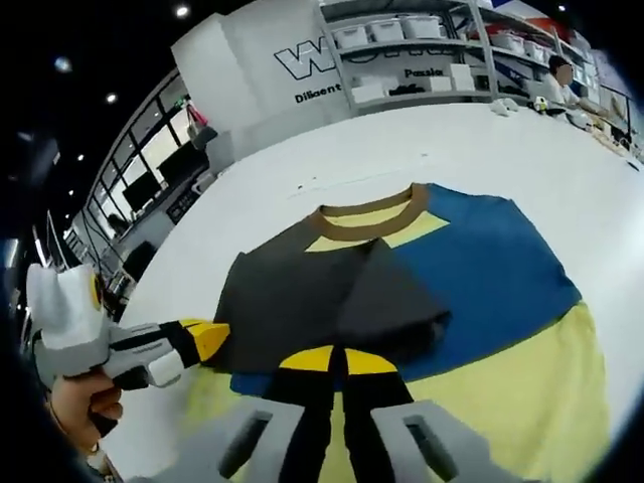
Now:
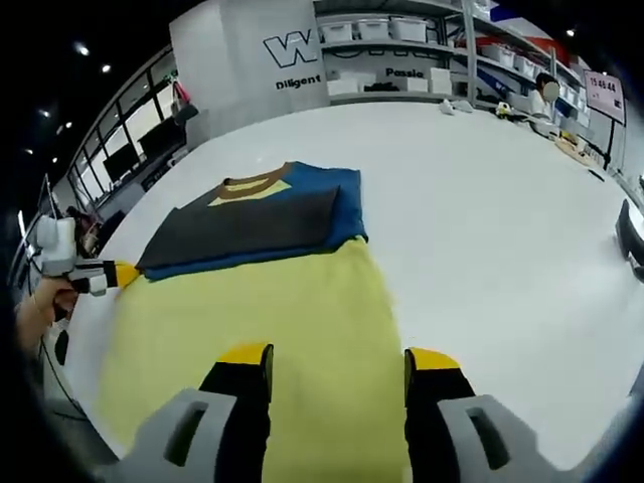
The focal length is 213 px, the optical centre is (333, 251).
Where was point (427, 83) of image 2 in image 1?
[449, 80]
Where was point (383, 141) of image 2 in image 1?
[487, 154]
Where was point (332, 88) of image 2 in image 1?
[358, 95]
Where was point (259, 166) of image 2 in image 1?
[351, 188]
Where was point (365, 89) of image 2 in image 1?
[390, 93]
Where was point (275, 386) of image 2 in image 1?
out of view
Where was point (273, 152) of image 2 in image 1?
[357, 167]
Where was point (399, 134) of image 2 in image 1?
[492, 144]
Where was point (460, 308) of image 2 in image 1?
out of view
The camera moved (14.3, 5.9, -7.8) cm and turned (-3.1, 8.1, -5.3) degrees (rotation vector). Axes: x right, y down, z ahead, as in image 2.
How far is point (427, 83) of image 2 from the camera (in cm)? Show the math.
Same point in image 1: (449, 80)
Lens distortion: too large to triangulate
Depth ~ 147.3 cm
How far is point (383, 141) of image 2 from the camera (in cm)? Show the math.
Same point in image 1: (487, 154)
Lens distortion: too large to triangulate
Depth ~ 37.6 cm
